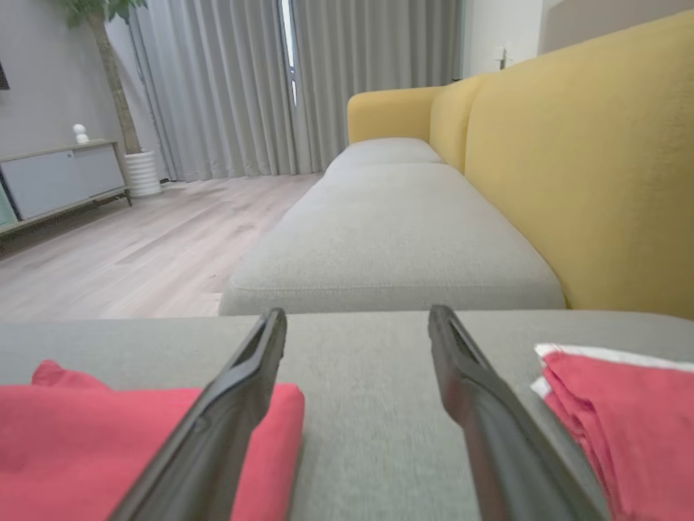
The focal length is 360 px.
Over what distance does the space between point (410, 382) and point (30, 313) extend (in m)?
1.576

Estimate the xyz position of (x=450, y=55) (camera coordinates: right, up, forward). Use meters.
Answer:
(0.899, 1.770, 3.178)

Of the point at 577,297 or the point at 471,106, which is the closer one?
the point at 577,297

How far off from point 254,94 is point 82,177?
1728 millimetres

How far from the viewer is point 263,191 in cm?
296.3

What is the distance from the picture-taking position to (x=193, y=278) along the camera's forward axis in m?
1.438

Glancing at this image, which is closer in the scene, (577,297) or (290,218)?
(577,297)

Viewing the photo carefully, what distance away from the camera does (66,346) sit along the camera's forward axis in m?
0.370

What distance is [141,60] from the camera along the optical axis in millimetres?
3443

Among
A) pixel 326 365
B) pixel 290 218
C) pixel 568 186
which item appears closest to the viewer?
pixel 326 365

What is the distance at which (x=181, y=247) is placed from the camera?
1815 millimetres

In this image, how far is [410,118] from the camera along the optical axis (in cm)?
255.0

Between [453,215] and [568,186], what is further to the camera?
[453,215]

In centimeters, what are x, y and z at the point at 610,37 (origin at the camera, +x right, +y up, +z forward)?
(42.8, 36.3, 57.9)

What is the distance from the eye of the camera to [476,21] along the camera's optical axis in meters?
2.548

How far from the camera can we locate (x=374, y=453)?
0.696ft

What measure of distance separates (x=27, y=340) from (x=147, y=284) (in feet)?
3.643

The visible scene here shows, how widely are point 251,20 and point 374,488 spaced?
3.882 metres

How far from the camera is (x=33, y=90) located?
2412 mm

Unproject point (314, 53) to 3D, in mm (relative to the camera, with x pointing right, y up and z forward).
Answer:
(-290, 1833, 3287)

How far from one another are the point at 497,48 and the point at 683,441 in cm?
237.4

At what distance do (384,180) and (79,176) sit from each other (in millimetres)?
2257

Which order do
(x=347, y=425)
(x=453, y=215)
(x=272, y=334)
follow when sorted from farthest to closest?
(x=453, y=215) → (x=347, y=425) → (x=272, y=334)
